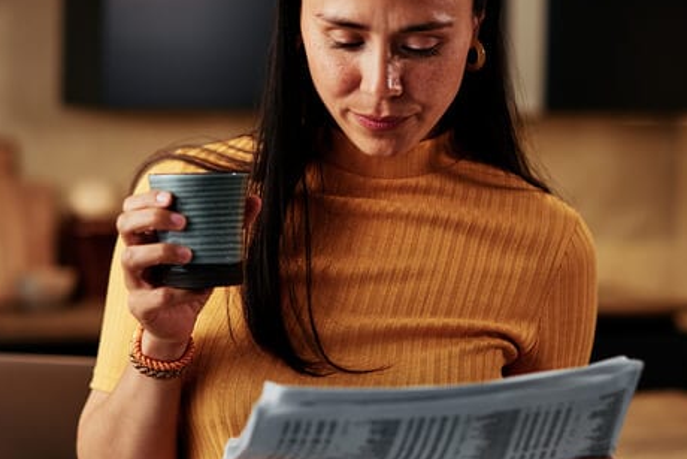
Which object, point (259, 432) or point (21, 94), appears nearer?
point (259, 432)

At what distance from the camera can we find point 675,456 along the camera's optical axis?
2.53 meters

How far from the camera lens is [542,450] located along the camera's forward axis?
1347 mm

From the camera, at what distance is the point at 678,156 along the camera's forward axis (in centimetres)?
509

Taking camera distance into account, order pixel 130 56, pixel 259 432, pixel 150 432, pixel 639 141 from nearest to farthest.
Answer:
pixel 259 432 < pixel 150 432 < pixel 130 56 < pixel 639 141

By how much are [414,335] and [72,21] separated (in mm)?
2844

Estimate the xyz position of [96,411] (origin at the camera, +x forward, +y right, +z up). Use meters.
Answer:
(1.49, -0.24, -0.17)

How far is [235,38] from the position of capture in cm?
406

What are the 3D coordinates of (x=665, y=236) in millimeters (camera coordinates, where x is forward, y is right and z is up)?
(5087, 1048, -24)

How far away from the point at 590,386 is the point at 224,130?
3.28 m

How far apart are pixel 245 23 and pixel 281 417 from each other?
2.94 m

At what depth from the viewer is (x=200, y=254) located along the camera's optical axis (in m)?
1.34

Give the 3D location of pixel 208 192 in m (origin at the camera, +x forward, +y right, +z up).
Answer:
(1.34, -0.12, 0.03)

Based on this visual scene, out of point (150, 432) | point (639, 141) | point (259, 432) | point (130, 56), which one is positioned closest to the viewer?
point (259, 432)

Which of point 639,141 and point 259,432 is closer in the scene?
point 259,432

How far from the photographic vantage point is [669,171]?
5.08 meters

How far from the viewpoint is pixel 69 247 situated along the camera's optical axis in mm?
4261

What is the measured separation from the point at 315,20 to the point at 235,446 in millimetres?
434

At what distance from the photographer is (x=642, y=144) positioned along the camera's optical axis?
503 cm

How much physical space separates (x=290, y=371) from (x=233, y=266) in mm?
174

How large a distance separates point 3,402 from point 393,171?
86 cm

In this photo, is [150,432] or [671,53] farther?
[671,53]

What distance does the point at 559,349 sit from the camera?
5.30 ft
